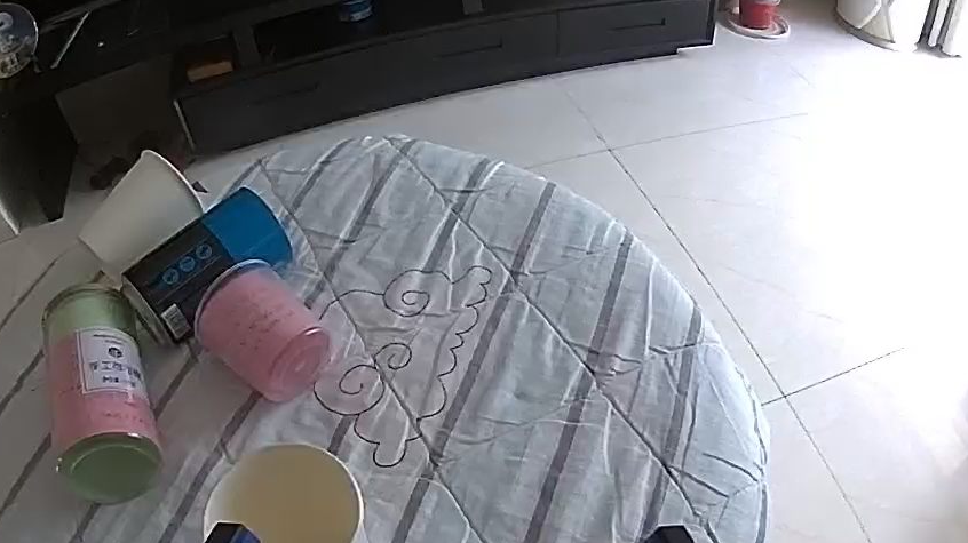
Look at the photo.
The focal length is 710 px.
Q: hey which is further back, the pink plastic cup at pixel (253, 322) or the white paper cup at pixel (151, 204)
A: the white paper cup
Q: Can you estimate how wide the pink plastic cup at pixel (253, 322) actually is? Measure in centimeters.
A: 6 centimeters
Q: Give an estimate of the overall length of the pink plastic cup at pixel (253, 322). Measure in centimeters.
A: 9 centimeters
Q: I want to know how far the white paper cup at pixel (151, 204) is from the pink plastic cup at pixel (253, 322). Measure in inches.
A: 6 inches
